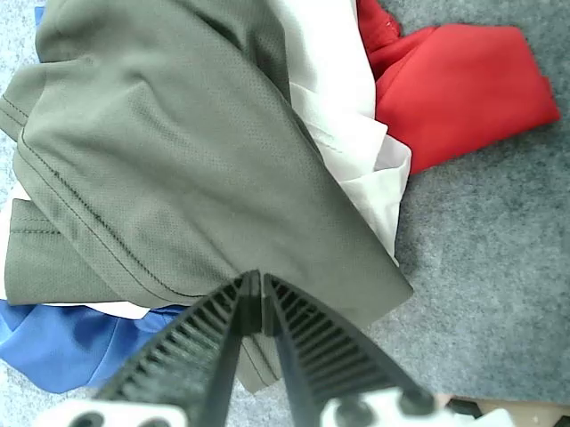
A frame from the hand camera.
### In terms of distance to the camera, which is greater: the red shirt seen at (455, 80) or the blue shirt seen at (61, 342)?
blue shirt

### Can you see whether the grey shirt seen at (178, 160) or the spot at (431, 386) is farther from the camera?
spot at (431, 386)

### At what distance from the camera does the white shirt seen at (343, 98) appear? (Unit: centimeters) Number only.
18.0

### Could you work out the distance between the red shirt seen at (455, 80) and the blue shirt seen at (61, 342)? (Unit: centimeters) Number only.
24.3

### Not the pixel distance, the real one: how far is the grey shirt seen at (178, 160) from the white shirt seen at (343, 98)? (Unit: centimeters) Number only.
7.9

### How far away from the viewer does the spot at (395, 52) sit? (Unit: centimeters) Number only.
20.2

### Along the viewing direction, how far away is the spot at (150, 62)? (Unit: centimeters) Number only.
18.2

